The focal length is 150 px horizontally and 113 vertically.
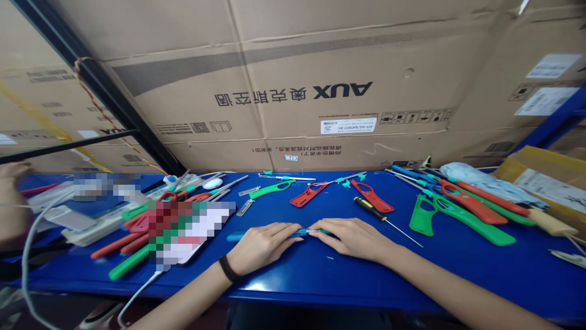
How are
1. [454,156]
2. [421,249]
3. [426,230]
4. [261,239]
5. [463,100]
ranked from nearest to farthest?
[261,239]
[421,249]
[426,230]
[463,100]
[454,156]

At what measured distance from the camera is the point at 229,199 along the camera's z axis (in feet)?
1.361

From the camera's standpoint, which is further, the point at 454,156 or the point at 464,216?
the point at 454,156

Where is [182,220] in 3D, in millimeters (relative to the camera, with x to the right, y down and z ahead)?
(-306, 196, 391)

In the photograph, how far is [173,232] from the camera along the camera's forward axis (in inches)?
14.62

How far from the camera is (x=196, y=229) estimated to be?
419 mm

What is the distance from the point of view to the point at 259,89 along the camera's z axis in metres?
0.358

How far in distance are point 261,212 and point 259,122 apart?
0.319 meters

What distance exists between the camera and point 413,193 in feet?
1.292

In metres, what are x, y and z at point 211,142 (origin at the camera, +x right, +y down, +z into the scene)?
(-0.283, -0.096, 0.482)

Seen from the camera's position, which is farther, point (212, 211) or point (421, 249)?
point (212, 211)

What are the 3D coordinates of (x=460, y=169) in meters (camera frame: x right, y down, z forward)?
(0.469, 0.017, 0.424)

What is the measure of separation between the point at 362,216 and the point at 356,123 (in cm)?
30.8

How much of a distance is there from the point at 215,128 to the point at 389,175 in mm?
582

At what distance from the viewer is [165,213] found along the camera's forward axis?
360 mm

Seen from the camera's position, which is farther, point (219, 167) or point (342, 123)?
point (219, 167)

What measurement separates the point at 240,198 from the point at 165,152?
37.4 cm

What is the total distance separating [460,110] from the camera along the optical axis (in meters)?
0.379

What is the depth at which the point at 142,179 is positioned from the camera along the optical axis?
23.58 inches

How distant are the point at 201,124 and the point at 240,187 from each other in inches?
10.76

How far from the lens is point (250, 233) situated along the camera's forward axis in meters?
0.251

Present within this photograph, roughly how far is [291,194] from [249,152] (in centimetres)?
23.9

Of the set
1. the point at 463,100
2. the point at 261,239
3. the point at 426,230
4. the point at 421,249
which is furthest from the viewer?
the point at 463,100
